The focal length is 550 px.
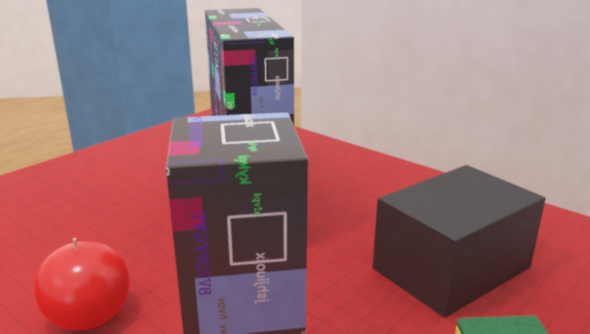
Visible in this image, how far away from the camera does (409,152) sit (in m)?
1.014

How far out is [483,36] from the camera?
85.5 cm

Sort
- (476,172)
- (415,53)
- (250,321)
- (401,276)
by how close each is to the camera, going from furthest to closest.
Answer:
(415,53), (476,172), (401,276), (250,321)

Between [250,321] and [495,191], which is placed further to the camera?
[495,191]

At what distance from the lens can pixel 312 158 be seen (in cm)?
75.5

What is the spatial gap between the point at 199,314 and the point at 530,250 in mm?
337

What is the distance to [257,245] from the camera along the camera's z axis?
0.298m

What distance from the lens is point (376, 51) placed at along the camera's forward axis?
0.992 m

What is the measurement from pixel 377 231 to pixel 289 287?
20.4cm

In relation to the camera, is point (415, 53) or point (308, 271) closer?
point (308, 271)

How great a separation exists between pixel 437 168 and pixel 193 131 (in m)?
0.739

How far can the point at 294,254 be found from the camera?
305mm

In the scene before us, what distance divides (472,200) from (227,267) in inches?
10.55

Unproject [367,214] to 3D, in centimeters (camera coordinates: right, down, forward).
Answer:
(8.0, 5.3, 61.6)

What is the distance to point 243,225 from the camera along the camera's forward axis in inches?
11.50

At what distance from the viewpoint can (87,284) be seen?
1.356 ft

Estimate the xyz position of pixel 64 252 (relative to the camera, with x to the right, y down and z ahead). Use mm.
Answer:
(-180, 67, 430)

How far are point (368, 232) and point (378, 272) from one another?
0.072 meters

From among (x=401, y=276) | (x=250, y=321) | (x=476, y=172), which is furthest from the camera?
(x=476, y=172)

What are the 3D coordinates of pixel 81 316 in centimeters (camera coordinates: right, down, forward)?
(-16.1, 11.3, 41.5)

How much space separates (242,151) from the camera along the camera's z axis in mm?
289

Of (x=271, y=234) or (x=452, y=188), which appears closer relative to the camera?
(x=271, y=234)

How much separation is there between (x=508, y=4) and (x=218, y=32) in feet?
1.730
